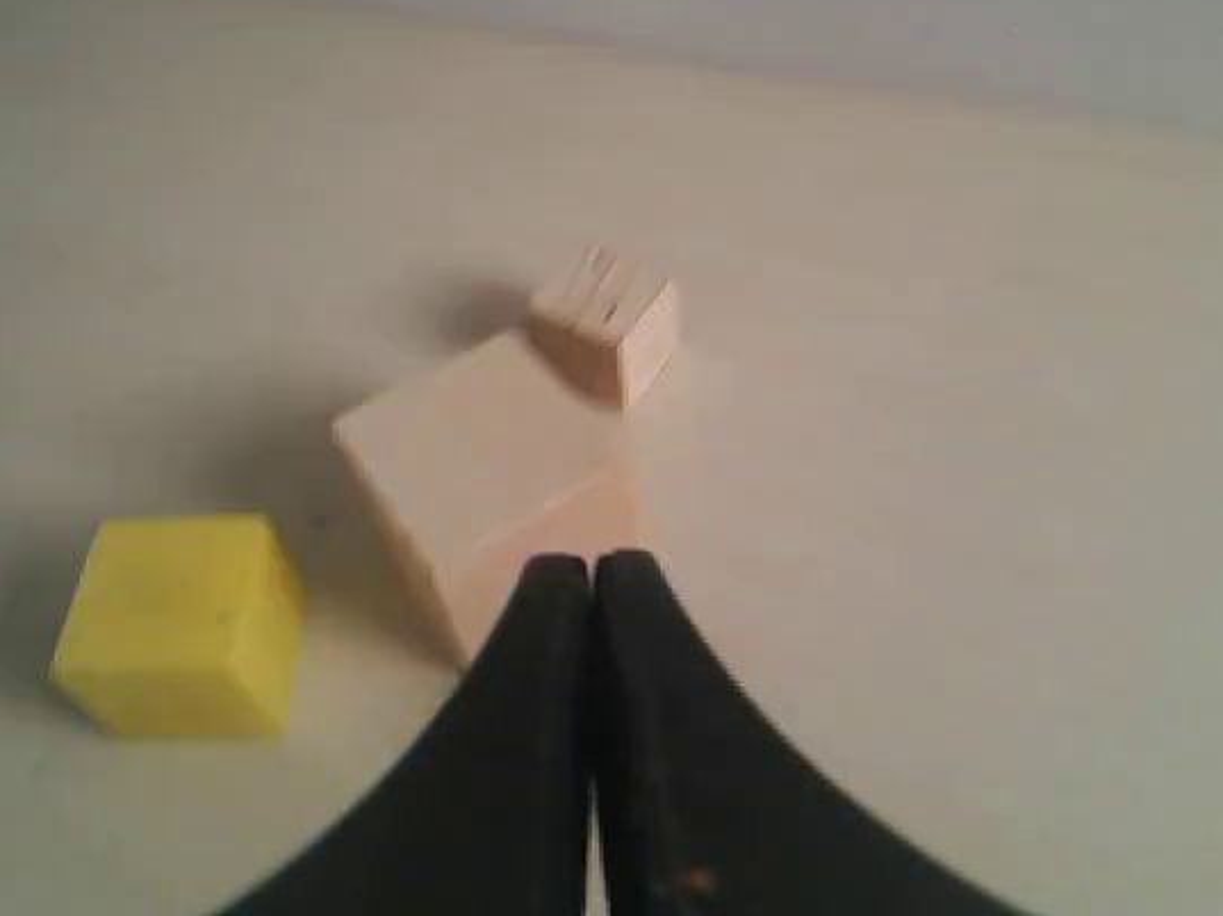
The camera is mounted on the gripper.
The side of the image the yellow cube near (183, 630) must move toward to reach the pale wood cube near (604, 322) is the right.
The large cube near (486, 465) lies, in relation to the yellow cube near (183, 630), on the right side of it in the image.
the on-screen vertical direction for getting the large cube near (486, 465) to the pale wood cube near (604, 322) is up
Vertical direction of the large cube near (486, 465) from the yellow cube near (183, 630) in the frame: up
